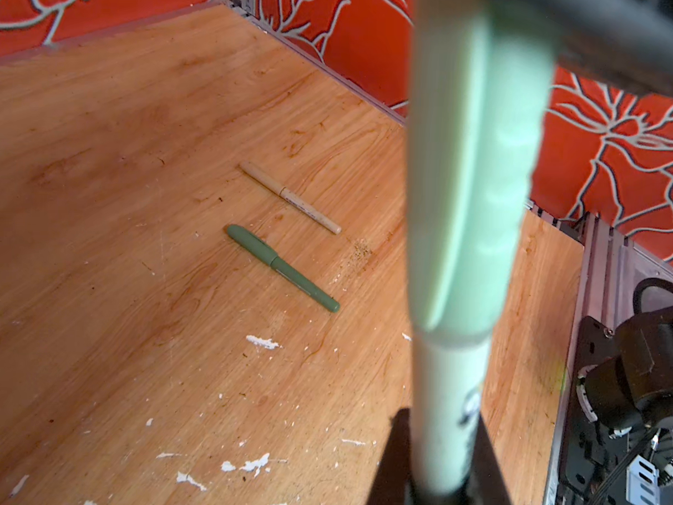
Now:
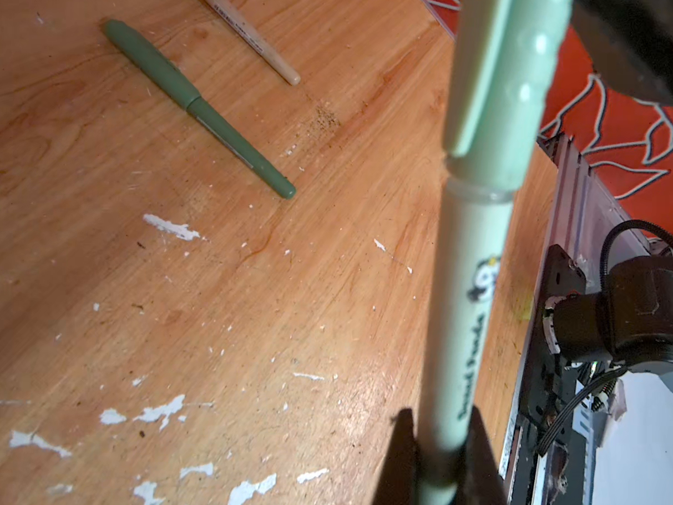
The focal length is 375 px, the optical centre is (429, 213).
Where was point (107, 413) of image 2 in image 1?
[225, 464]
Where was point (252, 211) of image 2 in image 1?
[311, 324]
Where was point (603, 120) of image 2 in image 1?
[619, 193]
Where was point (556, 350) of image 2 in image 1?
[594, 418]
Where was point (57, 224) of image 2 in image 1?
[202, 347]
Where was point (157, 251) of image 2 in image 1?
[253, 357]
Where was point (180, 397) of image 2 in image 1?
[266, 454]
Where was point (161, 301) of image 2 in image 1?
[255, 390]
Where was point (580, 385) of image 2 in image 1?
[636, 456]
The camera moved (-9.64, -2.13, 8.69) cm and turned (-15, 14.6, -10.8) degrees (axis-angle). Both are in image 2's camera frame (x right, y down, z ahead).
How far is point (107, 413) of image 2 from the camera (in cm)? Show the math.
Same point in image 1: (225, 464)
Lens distortion: small, but non-square pixels can throw off triangulation
Depth: about 17.5 cm
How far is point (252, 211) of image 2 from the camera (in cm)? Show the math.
Same point in image 1: (311, 324)
Lens distortion: small, but non-square pixels can throw off triangulation
Depth: about 24.7 cm
